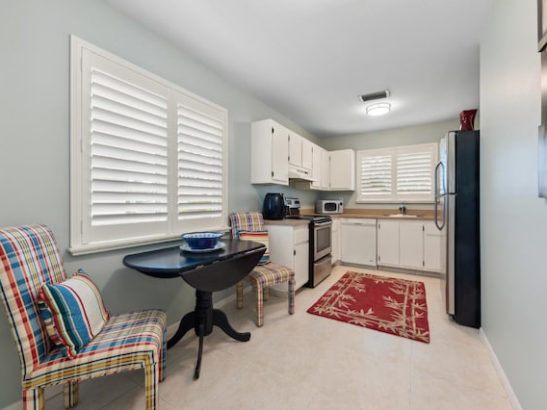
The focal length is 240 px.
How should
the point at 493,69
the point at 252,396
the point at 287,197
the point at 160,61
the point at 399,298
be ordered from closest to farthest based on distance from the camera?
the point at 252,396 < the point at 493,69 < the point at 160,61 < the point at 399,298 < the point at 287,197

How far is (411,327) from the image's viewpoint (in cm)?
211

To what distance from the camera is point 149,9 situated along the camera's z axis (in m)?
1.76

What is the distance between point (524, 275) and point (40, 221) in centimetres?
262

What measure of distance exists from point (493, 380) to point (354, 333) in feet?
2.95

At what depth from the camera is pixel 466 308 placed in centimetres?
208

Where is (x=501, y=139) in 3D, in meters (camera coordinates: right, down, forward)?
(1.48, -0.43, 1.50)

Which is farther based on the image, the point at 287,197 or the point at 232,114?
the point at 287,197

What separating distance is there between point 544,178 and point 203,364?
7.08 feet

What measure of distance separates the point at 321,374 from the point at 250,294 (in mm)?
1475

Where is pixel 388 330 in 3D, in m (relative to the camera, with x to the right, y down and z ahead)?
(1.02, 1.11, 2.07)

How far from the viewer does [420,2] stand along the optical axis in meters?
1.64

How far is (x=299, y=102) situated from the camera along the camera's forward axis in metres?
3.34

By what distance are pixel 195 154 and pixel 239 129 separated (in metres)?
0.81

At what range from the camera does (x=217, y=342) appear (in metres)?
1.95

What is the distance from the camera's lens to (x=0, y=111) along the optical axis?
128cm

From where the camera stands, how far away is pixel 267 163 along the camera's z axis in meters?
2.97

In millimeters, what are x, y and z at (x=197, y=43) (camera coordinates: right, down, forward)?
(-665, -1429, 2136)

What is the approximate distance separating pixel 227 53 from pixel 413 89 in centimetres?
224

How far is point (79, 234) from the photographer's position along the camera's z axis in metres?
1.55

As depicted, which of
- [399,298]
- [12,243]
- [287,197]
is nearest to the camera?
[12,243]

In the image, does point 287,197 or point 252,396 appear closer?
point 252,396

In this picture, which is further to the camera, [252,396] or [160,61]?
[160,61]
